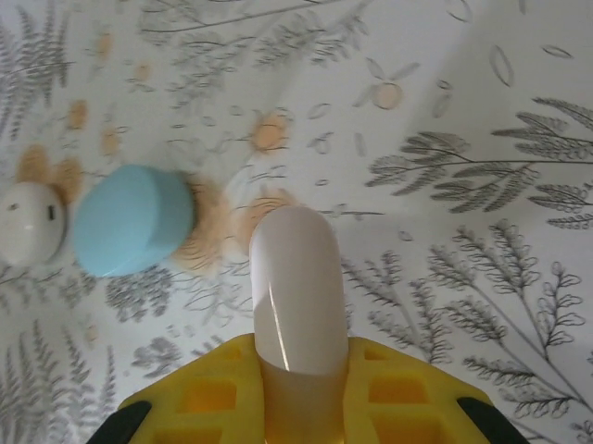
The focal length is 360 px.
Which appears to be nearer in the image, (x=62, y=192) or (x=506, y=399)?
(x=506, y=399)

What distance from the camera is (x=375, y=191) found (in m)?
0.12

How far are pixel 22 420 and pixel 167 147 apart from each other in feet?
0.64

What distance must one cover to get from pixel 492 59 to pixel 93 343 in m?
0.22

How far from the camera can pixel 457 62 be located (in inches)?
4.49

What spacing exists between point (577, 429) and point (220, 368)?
0.10 metres

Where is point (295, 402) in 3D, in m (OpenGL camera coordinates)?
(-0.001, -0.036, -0.072)

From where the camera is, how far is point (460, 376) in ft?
0.35

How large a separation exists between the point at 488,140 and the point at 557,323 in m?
0.06

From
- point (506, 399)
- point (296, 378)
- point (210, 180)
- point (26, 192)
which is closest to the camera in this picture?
point (296, 378)

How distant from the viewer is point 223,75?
6.31 inches

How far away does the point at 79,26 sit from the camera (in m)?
0.22

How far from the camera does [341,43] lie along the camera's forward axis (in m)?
0.13

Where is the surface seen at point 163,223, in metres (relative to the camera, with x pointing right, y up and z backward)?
(-0.054, -0.001, -0.143)

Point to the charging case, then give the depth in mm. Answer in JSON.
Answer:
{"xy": [296, 277], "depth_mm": 78}

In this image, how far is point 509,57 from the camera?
107 millimetres

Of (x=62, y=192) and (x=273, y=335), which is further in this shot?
(x=62, y=192)

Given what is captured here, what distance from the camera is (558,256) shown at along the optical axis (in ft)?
0.32
